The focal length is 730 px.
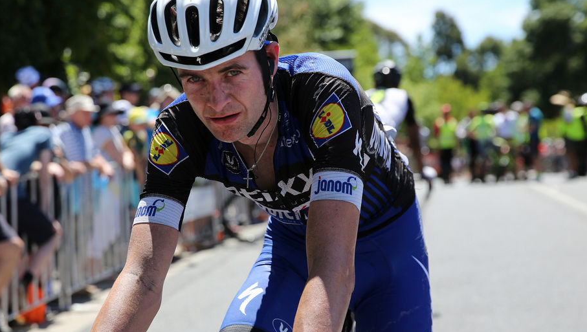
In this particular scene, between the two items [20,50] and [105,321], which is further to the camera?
[20,50]

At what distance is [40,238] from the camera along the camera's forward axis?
21.8ft

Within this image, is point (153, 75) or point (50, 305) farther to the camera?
point (153, 75)

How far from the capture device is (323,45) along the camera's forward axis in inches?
1776

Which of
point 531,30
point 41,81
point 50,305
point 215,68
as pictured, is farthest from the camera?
point 531,30

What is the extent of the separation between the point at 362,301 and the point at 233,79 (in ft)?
3.78

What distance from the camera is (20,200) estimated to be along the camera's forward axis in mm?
6563

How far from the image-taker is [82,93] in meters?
10.2

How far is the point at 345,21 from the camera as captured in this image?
46.8 meters

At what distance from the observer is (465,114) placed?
72286 mm

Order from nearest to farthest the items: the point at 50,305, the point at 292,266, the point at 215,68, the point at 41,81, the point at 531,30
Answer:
the point at 215,68 → the point at 292,266 → the point at 50,305 → the point at 41,81 → the point at 531,30

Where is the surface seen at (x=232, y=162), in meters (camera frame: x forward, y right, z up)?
(2.63, -0.22, 0.01)

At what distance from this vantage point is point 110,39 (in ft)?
50.6

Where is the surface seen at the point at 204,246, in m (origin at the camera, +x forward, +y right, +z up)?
(10.87, -1.32, -1.19)

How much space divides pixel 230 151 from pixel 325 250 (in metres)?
0.63

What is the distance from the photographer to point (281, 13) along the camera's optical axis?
97.6 feet

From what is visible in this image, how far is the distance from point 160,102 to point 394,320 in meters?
7.59

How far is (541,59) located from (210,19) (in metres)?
67.5

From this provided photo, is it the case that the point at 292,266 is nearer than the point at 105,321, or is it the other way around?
the point at 105,321

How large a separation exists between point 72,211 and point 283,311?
5298 millimetres

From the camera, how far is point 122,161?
8.68m

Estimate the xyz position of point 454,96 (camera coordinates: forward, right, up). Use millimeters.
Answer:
(72545, 15982, 6896)

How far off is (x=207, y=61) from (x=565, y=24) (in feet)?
222
